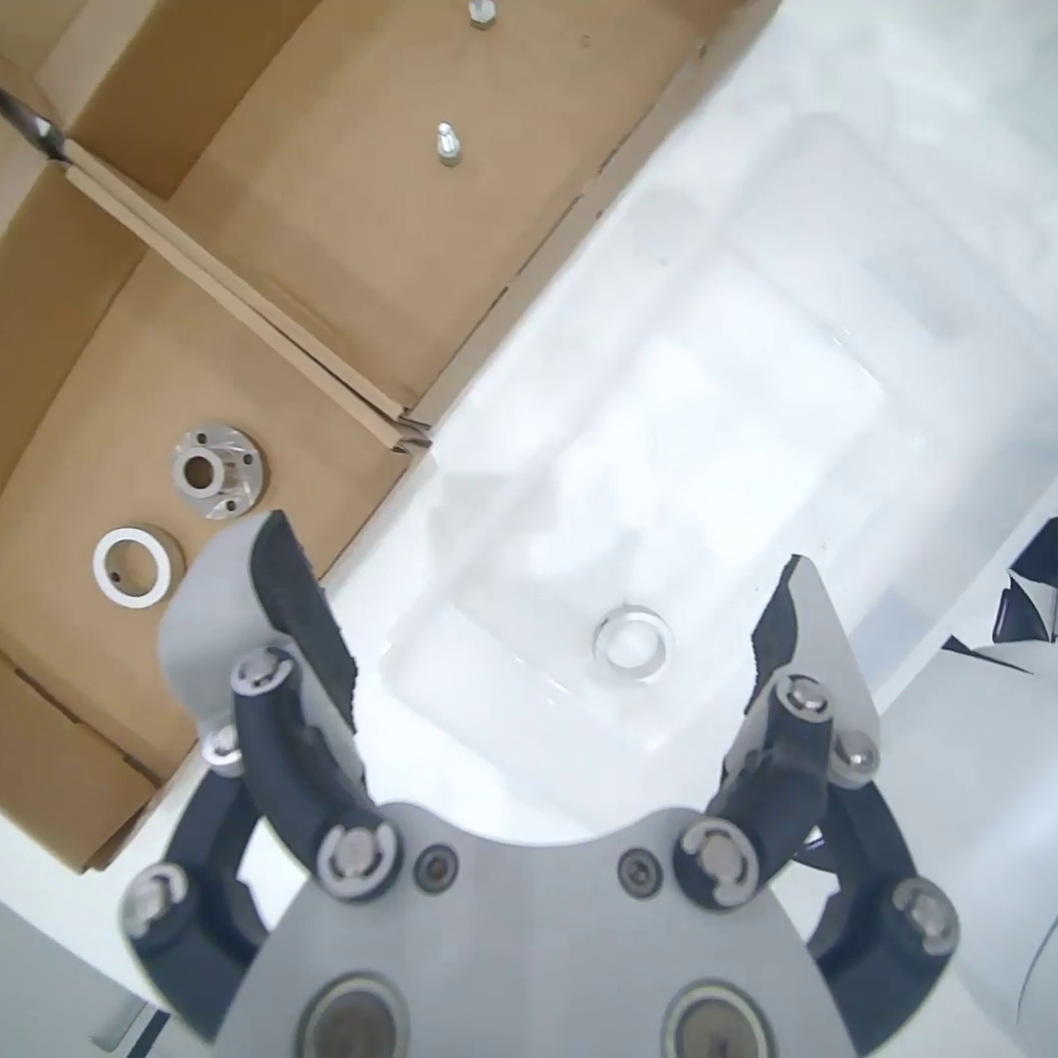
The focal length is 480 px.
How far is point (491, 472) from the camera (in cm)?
28.7
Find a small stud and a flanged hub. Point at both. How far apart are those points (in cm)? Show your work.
Small stud: at (448, 145), depth: about 24.9 cm
Flanged hub: at (214, 471), depth: about 26.1 cm
Offset in the image plane: about 21.8 cm
Depth offset = 26.1 - 24.9 = 1.2 cm
Distance = sqrt(offset in the image plane^2 + depth offset^2) = sqrt(21.8^2 + 1.2^2) = 21.8 cm
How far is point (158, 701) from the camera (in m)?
0.304
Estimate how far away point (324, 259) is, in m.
0.270
